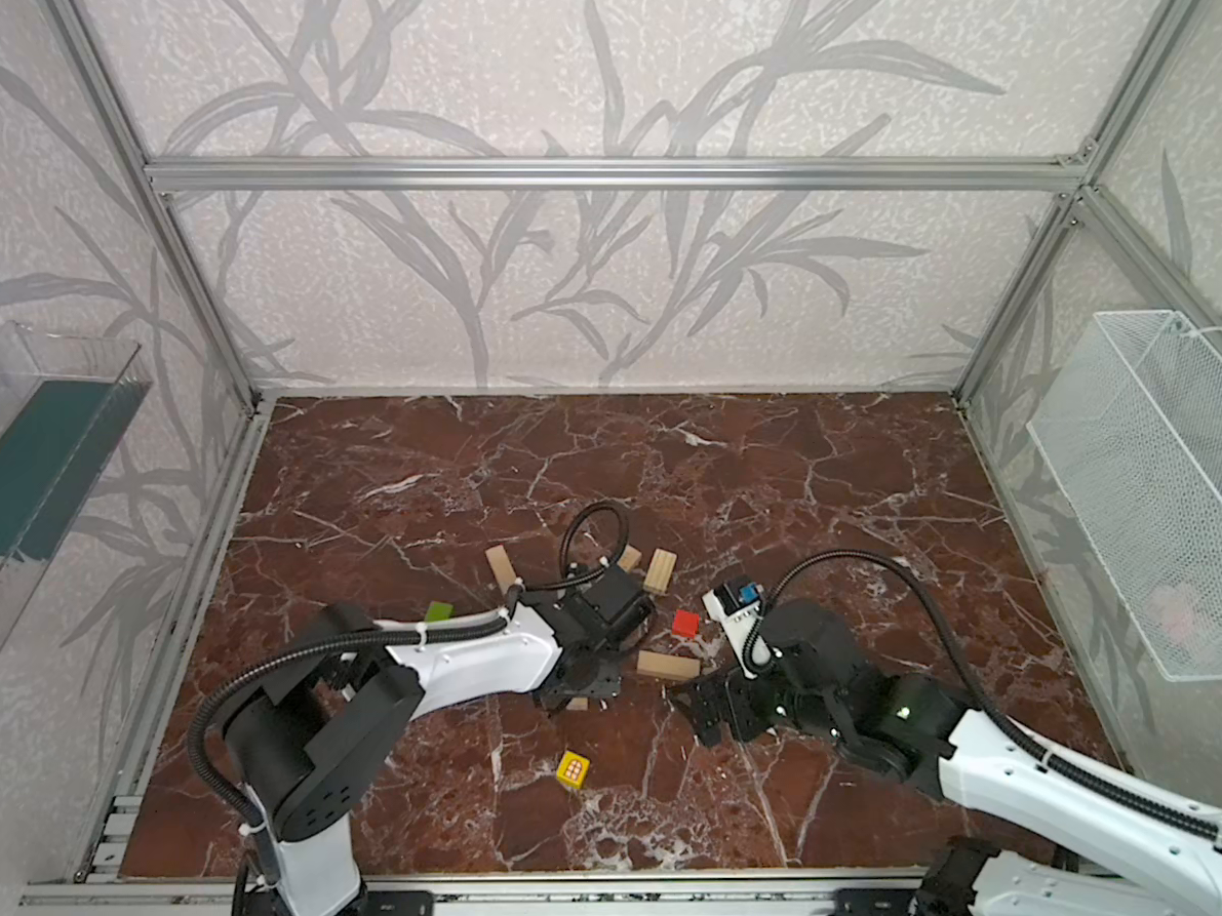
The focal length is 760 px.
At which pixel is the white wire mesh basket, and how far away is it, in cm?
(1216, 539), 65.0 cm
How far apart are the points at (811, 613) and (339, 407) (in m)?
0.863
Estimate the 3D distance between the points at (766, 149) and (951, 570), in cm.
61.5
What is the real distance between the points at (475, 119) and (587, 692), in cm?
69.9
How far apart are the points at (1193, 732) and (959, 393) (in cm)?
60.4
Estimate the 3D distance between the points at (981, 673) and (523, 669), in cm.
63.5
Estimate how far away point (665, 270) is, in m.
1.115
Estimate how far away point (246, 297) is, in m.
1.135
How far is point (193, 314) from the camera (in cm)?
111.0
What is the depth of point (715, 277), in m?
1.126
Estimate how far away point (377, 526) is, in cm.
107.8
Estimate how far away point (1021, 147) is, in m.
0.966
